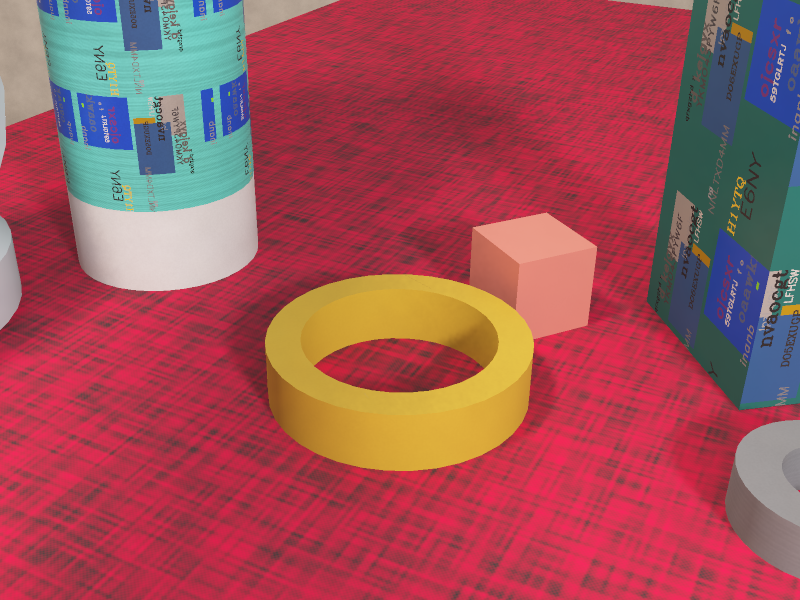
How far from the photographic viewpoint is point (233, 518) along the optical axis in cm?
32.2

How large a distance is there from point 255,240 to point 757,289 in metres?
0.24

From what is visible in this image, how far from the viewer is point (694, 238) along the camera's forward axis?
402 mm

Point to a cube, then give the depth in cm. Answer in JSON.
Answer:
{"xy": [536, 271], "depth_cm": 40.7}

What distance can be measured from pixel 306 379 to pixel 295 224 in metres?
0.19

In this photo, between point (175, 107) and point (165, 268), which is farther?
point (165, 268)

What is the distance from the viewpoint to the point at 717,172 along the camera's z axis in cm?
38.0

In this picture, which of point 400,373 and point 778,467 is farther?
point 400,373

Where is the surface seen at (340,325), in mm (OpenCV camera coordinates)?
(-25, 11, 409)

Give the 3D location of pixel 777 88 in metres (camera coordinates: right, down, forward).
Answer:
(0.129, -0.072, 0.335)

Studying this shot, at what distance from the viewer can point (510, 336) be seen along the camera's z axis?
1.243 feet

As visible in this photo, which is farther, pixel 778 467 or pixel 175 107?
pixel 175 107

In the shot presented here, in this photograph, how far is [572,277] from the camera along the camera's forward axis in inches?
16.43

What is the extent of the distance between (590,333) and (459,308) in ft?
0.21

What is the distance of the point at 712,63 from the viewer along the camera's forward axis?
1.235 ft

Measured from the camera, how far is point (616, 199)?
558mm

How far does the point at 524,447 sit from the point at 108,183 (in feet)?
0.71

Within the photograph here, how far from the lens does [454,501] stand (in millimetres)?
331
